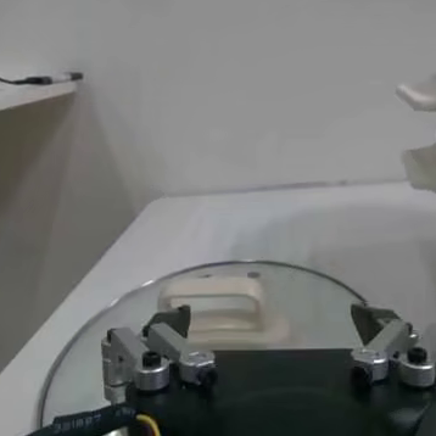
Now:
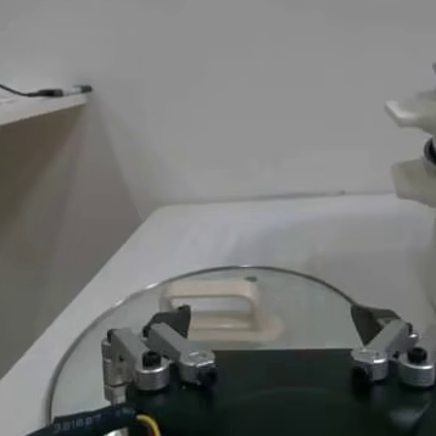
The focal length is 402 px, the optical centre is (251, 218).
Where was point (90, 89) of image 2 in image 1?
[81, 76]
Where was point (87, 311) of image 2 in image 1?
[81, 310]
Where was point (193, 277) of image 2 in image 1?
[192, 272]
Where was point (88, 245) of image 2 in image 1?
[82, 239]
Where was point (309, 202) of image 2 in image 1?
[311, 193]
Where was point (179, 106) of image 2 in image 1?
[174, 93]
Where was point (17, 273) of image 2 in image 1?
[9, 269]
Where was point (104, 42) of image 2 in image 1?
[94, 26]
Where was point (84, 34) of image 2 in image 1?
[73, 18]
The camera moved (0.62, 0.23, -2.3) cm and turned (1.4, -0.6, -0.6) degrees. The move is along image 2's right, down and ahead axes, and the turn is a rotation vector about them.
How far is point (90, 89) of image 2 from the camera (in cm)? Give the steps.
Same point in image 1: (81, 76)
Lens distortion: small
Corrected for the turn = (81, 76) rotated by (-1.4, 0.6, 0.6) degrees = (89, 86)
Parallax in y = 86 − 89 = -3 px, too small to triangulate
Estimated depth ≈ 67.6 cm
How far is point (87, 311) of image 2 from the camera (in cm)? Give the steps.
Same point in image 1: (81, 310)
Lens distortion: small
Corrected for the turn = (81, 310) rotated by (-1.4, 0.6, 0.6) degrees = (84, 318)
Parallax in y = 318 − 311 = 7 px, too small to triangulate
Estimated depth ≈ 44.2 cm
